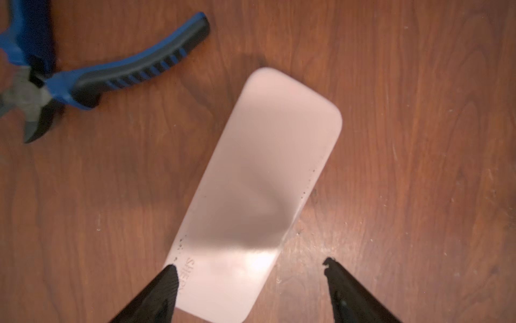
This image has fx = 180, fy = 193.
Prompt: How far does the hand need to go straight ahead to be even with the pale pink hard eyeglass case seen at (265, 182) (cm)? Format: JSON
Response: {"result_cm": 3.9}

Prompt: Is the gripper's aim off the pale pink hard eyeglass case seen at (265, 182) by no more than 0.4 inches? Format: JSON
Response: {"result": false}

